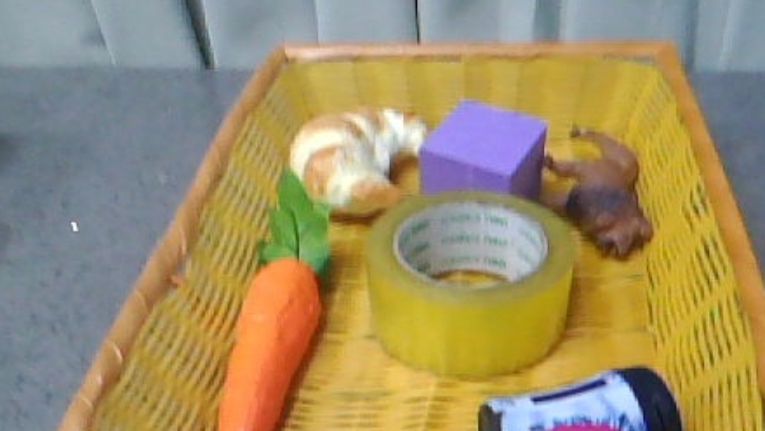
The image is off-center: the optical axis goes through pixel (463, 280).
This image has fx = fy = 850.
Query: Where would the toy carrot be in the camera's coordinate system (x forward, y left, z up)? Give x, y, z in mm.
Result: (435, 92, -15)
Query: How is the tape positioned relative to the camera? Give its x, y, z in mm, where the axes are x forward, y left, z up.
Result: (416, -1, -23)
